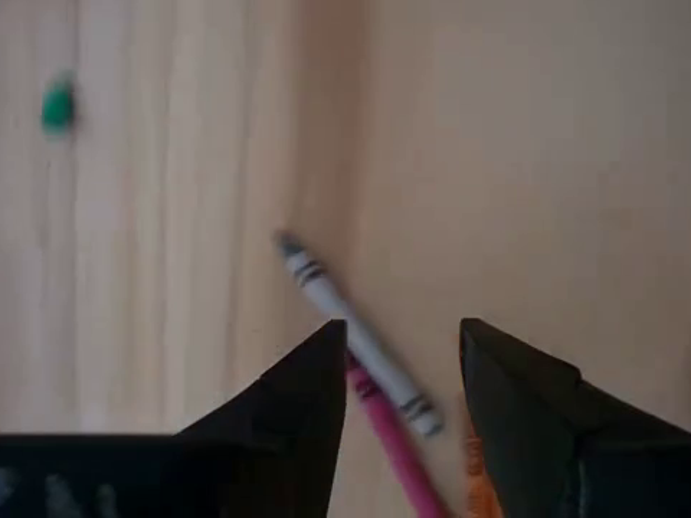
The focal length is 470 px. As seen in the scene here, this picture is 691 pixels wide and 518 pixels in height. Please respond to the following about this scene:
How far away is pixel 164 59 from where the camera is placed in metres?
0.196

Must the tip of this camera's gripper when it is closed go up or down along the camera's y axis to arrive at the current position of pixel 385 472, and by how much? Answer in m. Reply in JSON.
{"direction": "down", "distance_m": 0.059}

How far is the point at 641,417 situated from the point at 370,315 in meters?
0.112

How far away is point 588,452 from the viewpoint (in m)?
0.057

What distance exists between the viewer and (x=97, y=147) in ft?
0.704

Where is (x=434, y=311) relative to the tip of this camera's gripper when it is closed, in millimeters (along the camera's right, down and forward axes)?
(14, -2, 50)

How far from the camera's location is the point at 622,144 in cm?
13.1

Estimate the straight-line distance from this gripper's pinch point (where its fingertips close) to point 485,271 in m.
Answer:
0.054

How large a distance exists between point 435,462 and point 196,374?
0.106 m

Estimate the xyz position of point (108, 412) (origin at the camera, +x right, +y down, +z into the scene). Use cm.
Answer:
(-11.2, 7.3, 22.5)

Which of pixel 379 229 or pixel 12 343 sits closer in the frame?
pixel 379 229

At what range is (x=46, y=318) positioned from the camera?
23.8cm

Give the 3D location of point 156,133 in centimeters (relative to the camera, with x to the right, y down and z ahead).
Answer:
(-7.9, -5.3, 20.0)

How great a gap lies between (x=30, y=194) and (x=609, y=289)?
25.7cm

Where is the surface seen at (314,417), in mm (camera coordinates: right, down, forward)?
(-4, 22, 65)

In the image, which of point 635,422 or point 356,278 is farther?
point 356,278

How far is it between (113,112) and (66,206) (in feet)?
0.169

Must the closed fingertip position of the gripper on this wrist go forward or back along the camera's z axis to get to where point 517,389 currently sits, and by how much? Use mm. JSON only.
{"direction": "back", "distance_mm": 34}

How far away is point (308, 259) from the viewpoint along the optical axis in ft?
0.566

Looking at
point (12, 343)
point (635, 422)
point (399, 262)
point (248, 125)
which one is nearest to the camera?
point (635, 422)

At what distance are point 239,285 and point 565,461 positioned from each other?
0.485 ft

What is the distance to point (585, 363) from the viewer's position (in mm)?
140

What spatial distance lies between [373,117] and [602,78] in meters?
0.072

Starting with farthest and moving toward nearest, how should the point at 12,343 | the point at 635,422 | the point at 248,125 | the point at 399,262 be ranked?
1. the point at 12,343
2. the point at 248,125
3. the point at 399,262
4. the point at 635,422

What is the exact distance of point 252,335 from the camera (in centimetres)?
18.9

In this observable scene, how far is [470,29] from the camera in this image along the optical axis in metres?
0.146
